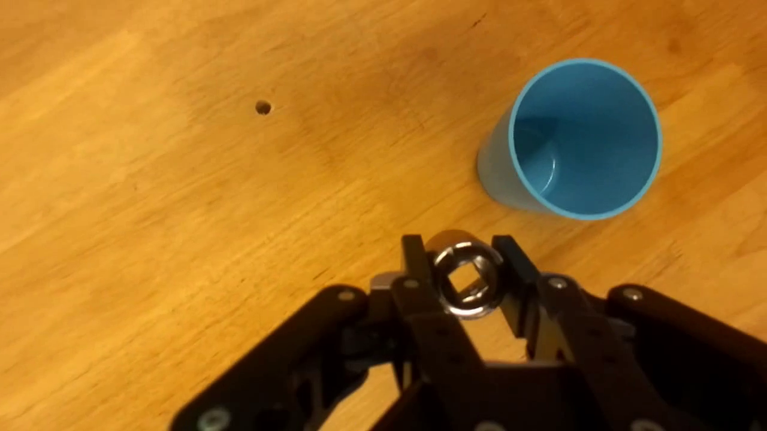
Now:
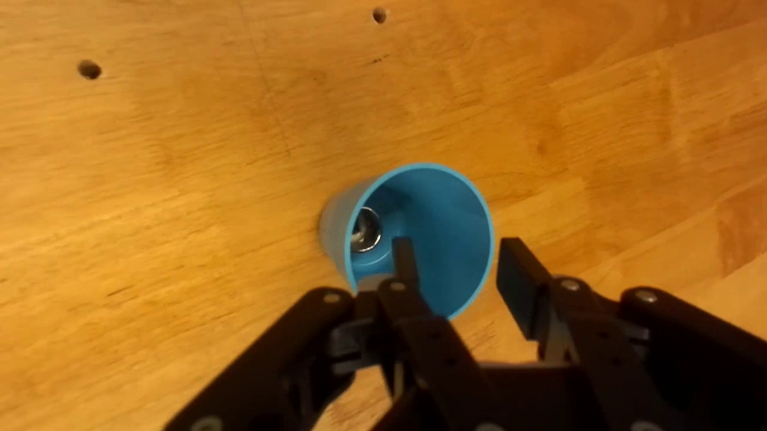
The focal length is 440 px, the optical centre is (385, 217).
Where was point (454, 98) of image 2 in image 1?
[561, 30]
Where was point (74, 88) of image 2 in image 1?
[256, 124]
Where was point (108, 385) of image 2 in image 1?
hidden
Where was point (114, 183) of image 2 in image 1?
[298, 188]
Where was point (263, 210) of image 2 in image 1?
[415, 181]
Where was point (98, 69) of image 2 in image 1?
[268, 105]
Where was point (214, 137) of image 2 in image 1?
[360, 131]
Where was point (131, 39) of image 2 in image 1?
[283, 74]
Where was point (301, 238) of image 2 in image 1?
[453, 198]
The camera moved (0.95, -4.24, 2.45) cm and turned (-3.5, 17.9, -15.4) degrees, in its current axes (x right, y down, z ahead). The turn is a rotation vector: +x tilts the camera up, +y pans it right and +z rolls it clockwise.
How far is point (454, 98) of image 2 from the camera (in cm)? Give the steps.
In image 1: (561, 30)
Lens distortion: small
With the camera's turn undone = (561, 30) rotated by (3.5, -17.9, 15.4) degrees = (462, 48)
Parallax in y = 48 - 98 = -50 px
Pixels from centre = 48 - 217 = -169 px
Depth = (focal length · move down - pixels from centre · move ahead) / parallax = (440 · (-4.24) - (-169) · 2.45) / (-50) = (-1865.6 - (-414.05)) / (-50) = -1451.55 / (-50) = 29.0 cm
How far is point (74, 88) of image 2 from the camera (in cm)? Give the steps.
In image 1: (256, 124)
Lens distortion: small
With the camera's turn undone = (256, 124) rotated by (3.5, -17.9, 15.4) degrees = (124, 22)
Parallax in y = 22 - 88 = -66 px
Pixels from centre = 22 - 217 = -195 px
Depth = (focal length · move down - pixels from centre · move ahead) / parallax = (440 · (-4.24) - (-195) · 2.45) / (-66) = (-1865.6 - (-477.75)) / (-66) = -1387.85 / (-66) = 21.0 cm
